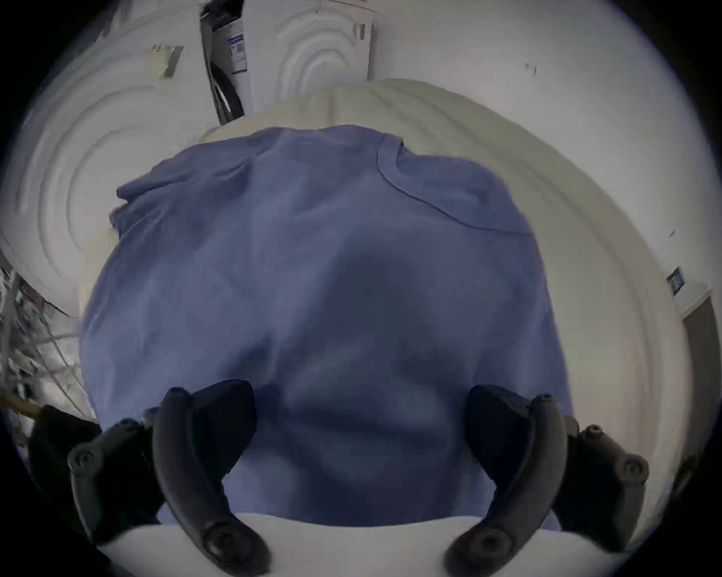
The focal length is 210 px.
From where the picture was taken, pixel (319, 107) is about 20.6 centimeters away.
Pixel (285, 109) appears at a camera distance of 21.3 centimeters.
Pixel (459, 115) has a depth from the camera of 21.7 centimeters.
